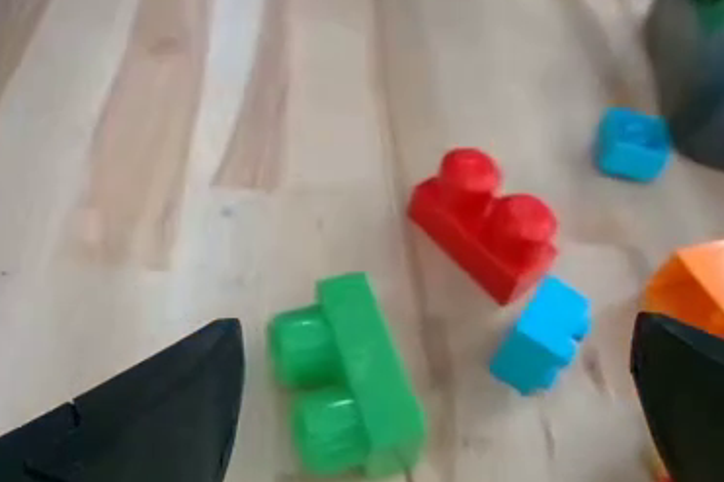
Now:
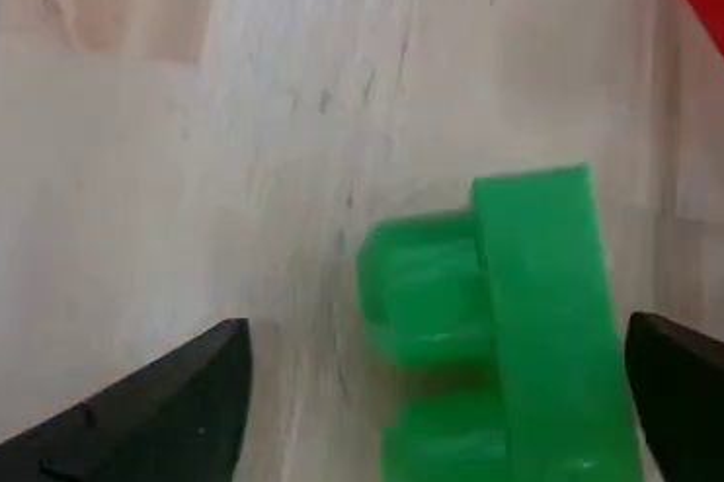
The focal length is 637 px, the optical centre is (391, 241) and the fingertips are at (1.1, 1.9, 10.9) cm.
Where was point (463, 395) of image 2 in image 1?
[327, 386]
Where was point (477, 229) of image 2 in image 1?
[320, 307]
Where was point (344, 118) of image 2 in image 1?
[249, 290]
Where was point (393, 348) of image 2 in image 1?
[287, 368]
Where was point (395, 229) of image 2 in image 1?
[282, 315]
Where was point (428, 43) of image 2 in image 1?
[289, 254]
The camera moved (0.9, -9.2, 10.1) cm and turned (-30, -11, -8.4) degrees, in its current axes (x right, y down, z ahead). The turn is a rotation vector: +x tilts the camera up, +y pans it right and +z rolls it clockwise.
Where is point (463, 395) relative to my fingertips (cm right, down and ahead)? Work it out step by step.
Match in image 1: (327, 386)
Lens distortion: small
Without the rotation = (327, 386) rotated by (30, 11, 8.4) degrees = (457, 42)
Shift in y = 42 − 395 = -353 px
Pixels from centre = 42 − 241 = -199 px
Depth = (focal length × move down − pixels from centre × move ahead) ÷ shift = (637 × (-9.2) − (-199) × 10.1) ÷ (-353) = (-5860.4 − (-2009.9)) ÷ (-353) = -3850.5 ÷ (-353) = 10.9 cm
Right of the camera = (x − centre x) × depth ÷ focal length = (463 − 391) × 10.9 ÷ 637 = 1.2 cm
Down from the camera = (y − centre y) × depth ÷ focal length = (395 − 241) × 10.9 ÷ 637 = 2.6 cm
Offset = (right, down, depth) − fingertips = (1.2, 2.6, 10.9) − (1.1, 1.9, 10.9) = (0.1, 0.7, 0.0) cm
If I closed now, would that point be between the fingertips? yes
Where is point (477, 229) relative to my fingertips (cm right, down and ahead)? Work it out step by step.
Match in image 1: (320, 307)
Lens distortion: small
Without the rotation = (320, 307) rotated by (30, 11, 8.4) degrees = (461, -46)
Shift in y = -46 − 229 = -275 px
Pixels from centre = -46 − 241 = -287 px
Depth = (focal length × move down − pixels from centre × move ahead) ÷ shift = (637 × (-9.2) − (-287) × 10.1) ÷ (-275) = (-5860.4 − (-2898.7)) ÷ (-275) = -2961.7 ÷ (-275) = 10.8 cm
Right of the camera = (x − centre x) × depth ÷ focal length = (477 − 391) × 10.8 ÷ 637 = 1.5 cm
Down from the camera = (y − centre y) × depth ÷ focal length = (229 − 241) × 10.8 ÷ 637 = -0.2 cm
Offset = (right, down, depth) − fingertips = (1.5, -0.2, 10.8) − (1.1, 1.9, 10.9) = (0.4, -2.1, -0.1) cm
If I closed now, would that point be between the fingertips? no
